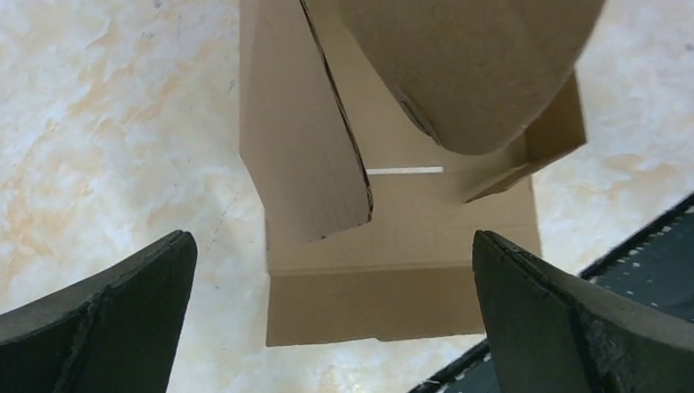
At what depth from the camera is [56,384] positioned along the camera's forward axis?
7.5cm

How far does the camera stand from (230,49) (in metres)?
0.326

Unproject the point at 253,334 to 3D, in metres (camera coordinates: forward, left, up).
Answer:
(0.302, 0.058, -0.086)

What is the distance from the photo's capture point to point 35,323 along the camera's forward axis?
7.7 centimetres

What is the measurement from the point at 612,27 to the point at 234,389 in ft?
1.192

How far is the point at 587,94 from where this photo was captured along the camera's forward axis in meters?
0.345

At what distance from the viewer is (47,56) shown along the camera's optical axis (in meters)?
0.314

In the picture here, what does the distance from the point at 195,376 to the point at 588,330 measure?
0.265 meters

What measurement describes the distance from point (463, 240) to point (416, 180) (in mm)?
50

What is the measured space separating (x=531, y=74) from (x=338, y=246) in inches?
9.61

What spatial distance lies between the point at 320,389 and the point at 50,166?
0.223 metres

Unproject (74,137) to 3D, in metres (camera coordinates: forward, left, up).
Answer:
(0.309, 0.179, 0.039)

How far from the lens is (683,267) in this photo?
1.077 feet

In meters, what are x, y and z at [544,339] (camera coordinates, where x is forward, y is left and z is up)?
(0.102, -0.041, -0.030)

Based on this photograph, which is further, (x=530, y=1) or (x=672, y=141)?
(x=672, y=141)

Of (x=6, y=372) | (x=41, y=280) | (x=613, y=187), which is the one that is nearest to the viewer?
(x=6, y=372)

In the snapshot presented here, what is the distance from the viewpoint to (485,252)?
14.1 cm

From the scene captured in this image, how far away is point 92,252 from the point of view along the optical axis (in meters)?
0.300

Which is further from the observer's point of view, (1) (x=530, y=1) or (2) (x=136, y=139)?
(2) (x=136, y=139)

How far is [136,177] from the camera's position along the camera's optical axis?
30.9 cm

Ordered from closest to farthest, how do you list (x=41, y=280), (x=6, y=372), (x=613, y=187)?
(x=6, y=372)
(x=41, y=280)
(x=613, y=187)

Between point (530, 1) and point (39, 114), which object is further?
point (39, 114)

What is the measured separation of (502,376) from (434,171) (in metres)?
0.211
